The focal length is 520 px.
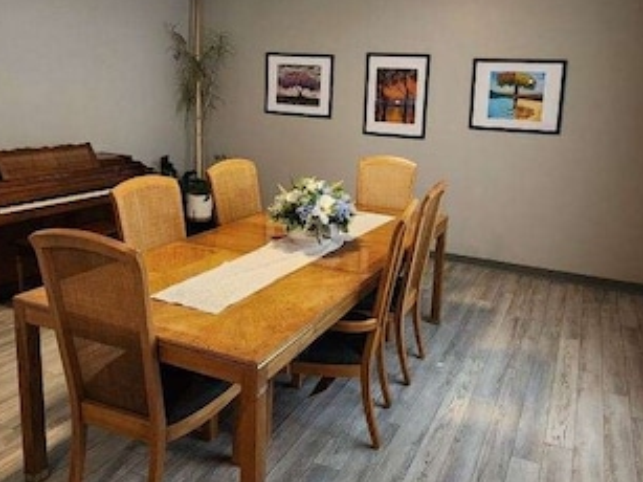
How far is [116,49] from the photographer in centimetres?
434

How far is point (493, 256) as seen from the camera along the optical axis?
4.35 meters

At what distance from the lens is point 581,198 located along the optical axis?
12.8 ft

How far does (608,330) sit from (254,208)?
7.86 ft

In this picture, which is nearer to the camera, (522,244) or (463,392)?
(463,392)

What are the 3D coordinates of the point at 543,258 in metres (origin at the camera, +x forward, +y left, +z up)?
(4.15, -1.82, -0.12)

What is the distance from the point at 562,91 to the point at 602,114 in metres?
0.34

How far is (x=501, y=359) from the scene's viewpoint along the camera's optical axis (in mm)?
2970

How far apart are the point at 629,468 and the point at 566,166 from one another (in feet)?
7.83

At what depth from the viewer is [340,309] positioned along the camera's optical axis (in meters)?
1.96

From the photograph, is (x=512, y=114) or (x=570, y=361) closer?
(x=570, y=361)

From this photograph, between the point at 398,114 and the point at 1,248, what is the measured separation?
3040mm

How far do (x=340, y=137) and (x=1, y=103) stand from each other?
2566mm

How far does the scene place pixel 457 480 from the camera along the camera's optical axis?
2.12 meters

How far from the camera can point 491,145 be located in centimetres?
411

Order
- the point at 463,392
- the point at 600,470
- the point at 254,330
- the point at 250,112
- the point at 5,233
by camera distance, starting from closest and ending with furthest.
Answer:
the point at 254,330, the point at 600,470, the point at 463,392, the point at 5,233, the point at 250,112

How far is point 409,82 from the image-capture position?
428 cm

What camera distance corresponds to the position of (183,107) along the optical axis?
5172mm

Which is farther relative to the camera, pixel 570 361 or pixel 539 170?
pixel 539 170

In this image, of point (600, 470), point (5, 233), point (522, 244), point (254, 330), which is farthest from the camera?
point (522, 244)

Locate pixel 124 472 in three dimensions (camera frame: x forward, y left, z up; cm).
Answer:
(219, 72, -84)

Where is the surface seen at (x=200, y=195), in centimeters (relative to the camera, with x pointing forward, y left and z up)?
(483, 106, 45)

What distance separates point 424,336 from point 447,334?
0.48 feet
